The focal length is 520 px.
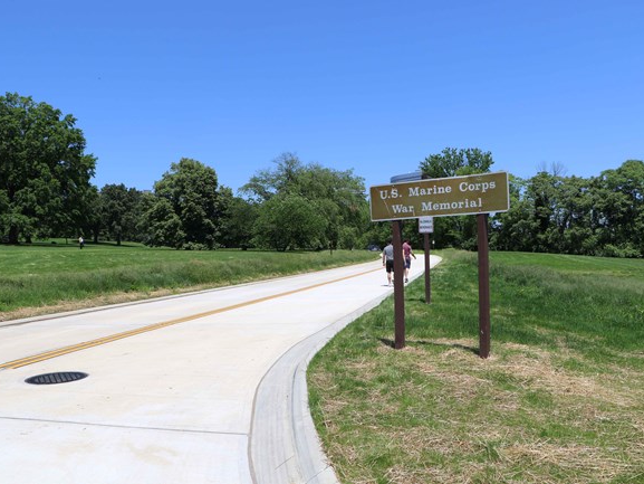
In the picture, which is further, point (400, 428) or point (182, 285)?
point (182, 285)

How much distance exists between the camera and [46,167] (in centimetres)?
6162

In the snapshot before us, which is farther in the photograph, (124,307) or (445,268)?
(445,268)

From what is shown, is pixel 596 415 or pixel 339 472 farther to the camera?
pixel 596 415

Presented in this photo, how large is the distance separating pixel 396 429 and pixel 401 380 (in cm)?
160

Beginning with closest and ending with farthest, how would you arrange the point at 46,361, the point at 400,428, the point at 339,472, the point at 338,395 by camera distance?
the point at 339,472
the point at 400,428
the point at 338,395
the point at 46,361

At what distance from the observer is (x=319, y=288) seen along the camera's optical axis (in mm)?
20694

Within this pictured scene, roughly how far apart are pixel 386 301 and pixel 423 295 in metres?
1.58

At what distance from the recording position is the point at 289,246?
6172cm

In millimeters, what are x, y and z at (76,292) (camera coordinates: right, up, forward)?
(-7687, -1574, 16429)

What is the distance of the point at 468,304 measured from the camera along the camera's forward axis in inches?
520

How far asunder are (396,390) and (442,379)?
69 cm

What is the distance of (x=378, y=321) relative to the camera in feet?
34.7

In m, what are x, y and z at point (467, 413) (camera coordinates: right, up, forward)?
(1.36, -1.60, 4.84)

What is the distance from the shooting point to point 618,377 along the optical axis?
6073 millimetres

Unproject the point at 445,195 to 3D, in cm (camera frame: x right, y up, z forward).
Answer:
(178, 67, 743)

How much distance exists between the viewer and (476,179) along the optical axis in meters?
7.16

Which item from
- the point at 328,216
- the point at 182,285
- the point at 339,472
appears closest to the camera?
the point at 339,472

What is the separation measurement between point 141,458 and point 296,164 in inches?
2898

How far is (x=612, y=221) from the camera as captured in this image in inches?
3087

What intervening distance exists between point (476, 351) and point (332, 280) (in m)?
18.4

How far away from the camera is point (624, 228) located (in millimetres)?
76208

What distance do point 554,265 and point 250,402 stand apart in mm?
44142
